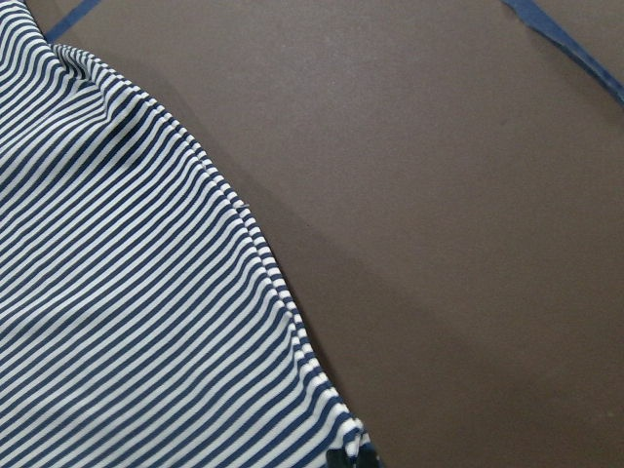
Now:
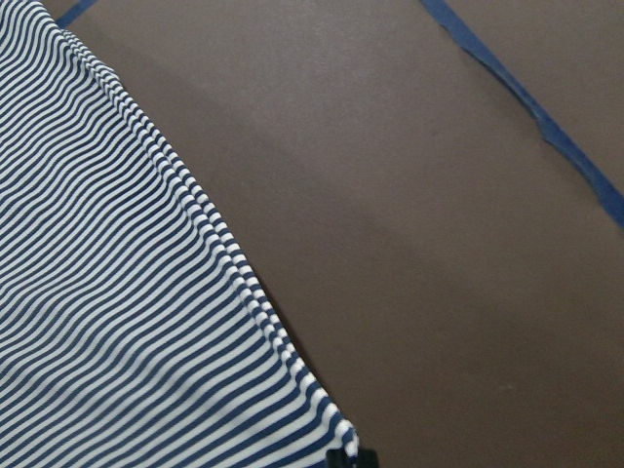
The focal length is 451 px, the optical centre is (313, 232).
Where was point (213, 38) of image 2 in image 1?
[243, 26]
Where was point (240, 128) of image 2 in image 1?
[277, 122]
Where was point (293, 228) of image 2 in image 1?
[343, 233]
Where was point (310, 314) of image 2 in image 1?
[366, 332]
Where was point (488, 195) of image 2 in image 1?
[572, 191]
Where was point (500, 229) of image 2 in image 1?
[588, 230]
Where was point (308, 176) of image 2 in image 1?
[358, 175]
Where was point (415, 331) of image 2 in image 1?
[493, 349]
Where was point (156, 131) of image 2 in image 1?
[184, 127]
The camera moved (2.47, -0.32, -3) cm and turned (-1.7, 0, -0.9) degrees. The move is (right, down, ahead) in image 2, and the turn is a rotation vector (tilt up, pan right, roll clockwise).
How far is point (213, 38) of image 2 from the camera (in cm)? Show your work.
In image 1: (243, 26)
Lens distortion: small
Corrected for the turn = (243, 26) rotated by (1.7, 0, 0.9) degrees = (245, 9)
Parallax in x = 245 - 213 = 32 px
Pixels from centre = 245 - 313 = -68 px
Depth = (focal length × move right - pixels from centre × move ahead) / parallax = (451 × 2.47 - (-68) × (-3)) / 32 = (1113.97 - 204) / 32 = 909.97 / 32 = 28.4 cm
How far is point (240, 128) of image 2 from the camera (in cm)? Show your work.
In image 1: (277, 122)
Lens distortion: small
Corrected for the turn = (277, 122) rotated by (1.7, 0, 0.9) degrees = (279, 107)
Parallax in x = 279 - 240 = 39 px
Pixels from centre = 279 - 313 = -34 px
Depth = (focal length × move right - pixels from centre × move ahead) / parallax = (451 × 2.47 - (-34) × (-3)) / 39 = (1113.97 - 102) / 39 = 1011.97 / 39 = 25.9 cm
